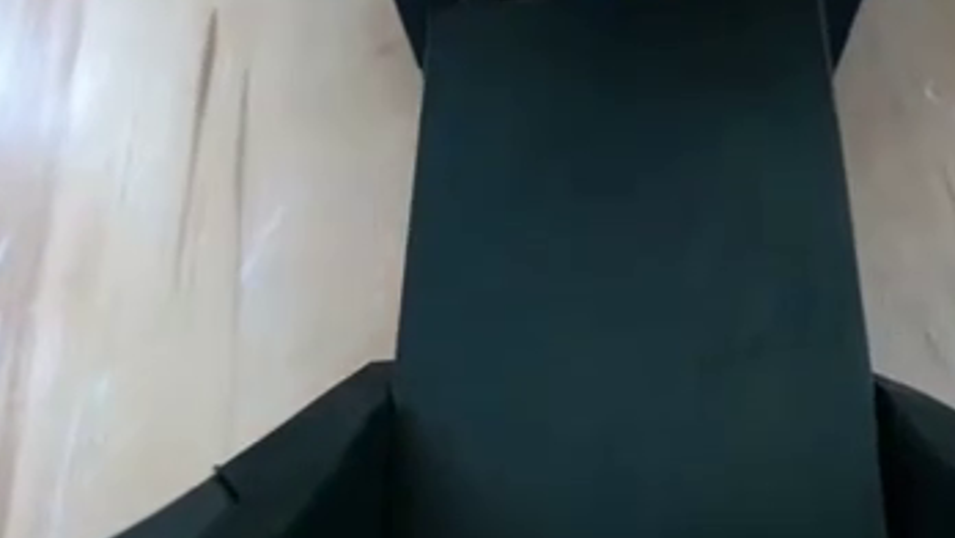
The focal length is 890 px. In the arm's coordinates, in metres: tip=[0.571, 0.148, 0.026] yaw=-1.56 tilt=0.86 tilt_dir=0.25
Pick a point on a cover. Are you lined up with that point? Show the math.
Cover: pixel (407, 393)
Going straight down, the gripper lands at: (631, 401)
Offset right in the image ~ -0.018 m
Offset up in the image ~ -0.005 m
Image right, in the arm's axes = (cos(yaw), sin(yaw)) = (cos(-1.56), sin(-1.56)) = (0.011, -1.000)
Image up, in the arm's axes = (-sin(yaw), cos(yaw)) = (1.000, 0.011)
Move = offset right * image right + offset up * image up = -0.018 * (0.011, -1.000) + (-0.005) * (1.000, 0.011) = (-0.005, 0.018) m
Goal = tip + move = (0.571, 0.148) + (-0.005, 0.018) = (0.566, 0.166) m
Distance to move = sqrt((-0.005)**2 + 0.018**2) = 0.019 m
Lined up (within 0.02 m)? 0.019 < 0.02, so yes
